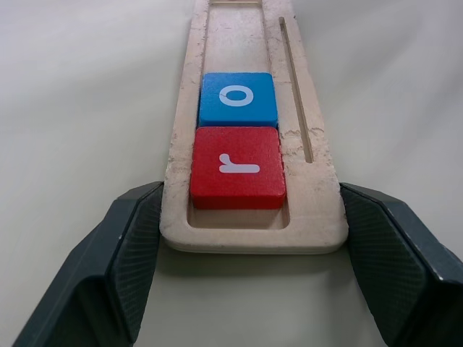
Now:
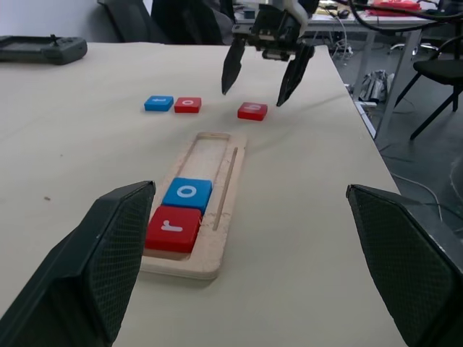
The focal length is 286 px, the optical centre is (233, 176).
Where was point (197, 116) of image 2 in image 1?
out of view
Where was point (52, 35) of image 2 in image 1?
out of view
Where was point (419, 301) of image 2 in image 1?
on the gripper
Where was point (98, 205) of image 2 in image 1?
on the gripper
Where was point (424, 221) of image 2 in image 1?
on the gripper
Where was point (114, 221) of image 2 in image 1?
on the gripper
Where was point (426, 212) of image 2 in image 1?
on the gripper
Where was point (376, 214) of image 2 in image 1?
on the gripper
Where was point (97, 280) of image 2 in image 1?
on the gripper
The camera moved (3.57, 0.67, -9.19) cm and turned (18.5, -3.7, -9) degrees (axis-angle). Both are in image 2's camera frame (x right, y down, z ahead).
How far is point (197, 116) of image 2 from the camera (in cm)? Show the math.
In image 1: out of view, so can't triangulate
Depth ≈ 36.1 cm
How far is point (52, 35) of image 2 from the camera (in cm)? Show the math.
In image 1: out of view, so can't triangulate
Depth ≈ 58.1 cm
